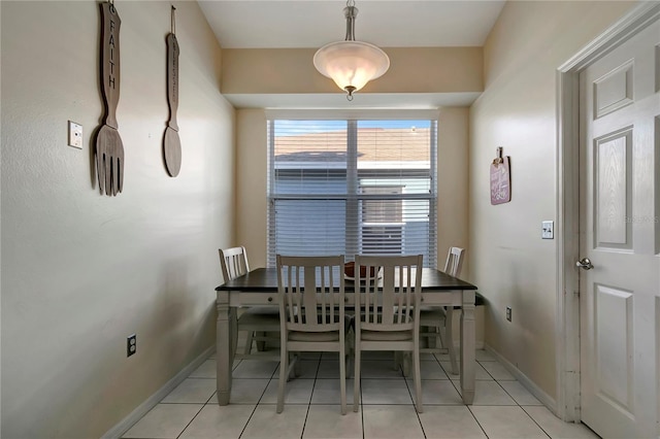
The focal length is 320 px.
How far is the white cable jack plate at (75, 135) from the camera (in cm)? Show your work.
Opposite edges: (75, 122), (75, 148)
Physical span ≈ 11.5 cm
Apparent span = 148 - 122 = 26 px
Depth = focal length · physical span / apparent span = 320 · 11.5 / 26 = 141.5 cm
